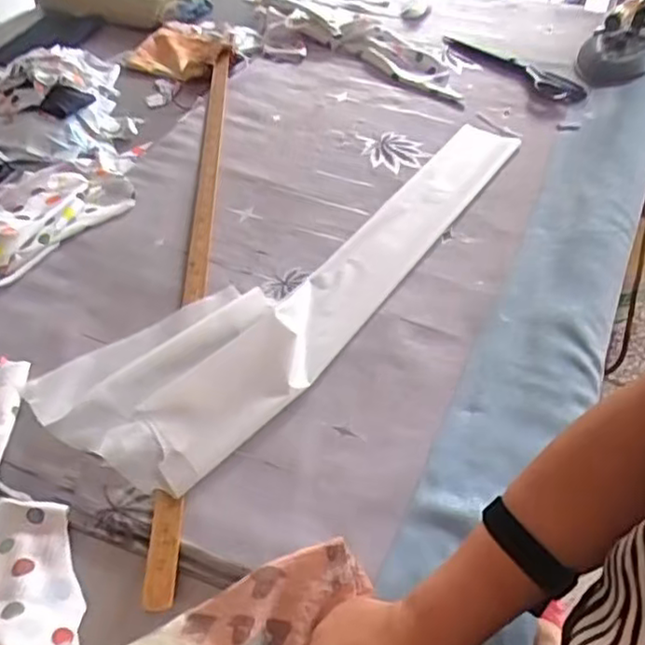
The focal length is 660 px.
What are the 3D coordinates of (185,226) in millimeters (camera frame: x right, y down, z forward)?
(-185, -130, 886)

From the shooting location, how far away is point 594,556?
0.415 m

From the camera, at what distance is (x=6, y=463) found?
0.635 meters

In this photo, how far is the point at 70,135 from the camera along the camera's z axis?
102.3cm

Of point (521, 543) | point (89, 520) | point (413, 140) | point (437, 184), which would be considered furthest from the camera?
point (413, 140)

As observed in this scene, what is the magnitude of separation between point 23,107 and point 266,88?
0.396m

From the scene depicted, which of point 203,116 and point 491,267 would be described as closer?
point 491,267

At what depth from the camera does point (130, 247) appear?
0.844 m

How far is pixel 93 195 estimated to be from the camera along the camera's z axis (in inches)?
35.72

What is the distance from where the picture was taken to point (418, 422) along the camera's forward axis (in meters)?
0.674

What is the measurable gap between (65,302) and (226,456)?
0.300 m

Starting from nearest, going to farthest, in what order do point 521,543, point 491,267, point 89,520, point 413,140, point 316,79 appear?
point 521,543
point 89,520
point 491,267
point 413,140
point 316,79

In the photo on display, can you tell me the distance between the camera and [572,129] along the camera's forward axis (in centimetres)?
113.0

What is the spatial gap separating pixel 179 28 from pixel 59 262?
2.340 feet

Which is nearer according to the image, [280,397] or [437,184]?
[280,397]

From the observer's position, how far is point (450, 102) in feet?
3.898

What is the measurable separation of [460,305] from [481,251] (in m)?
0.114

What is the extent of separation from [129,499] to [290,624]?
189 mm

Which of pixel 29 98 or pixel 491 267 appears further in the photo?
pixel 29 98

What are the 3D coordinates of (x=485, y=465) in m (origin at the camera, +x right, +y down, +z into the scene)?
(0.157, 0.139, 0.634)

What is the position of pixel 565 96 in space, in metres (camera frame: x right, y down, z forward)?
(0.445, -0.414, 1.200)

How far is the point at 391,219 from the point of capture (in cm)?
90.2

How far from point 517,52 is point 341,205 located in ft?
2.282
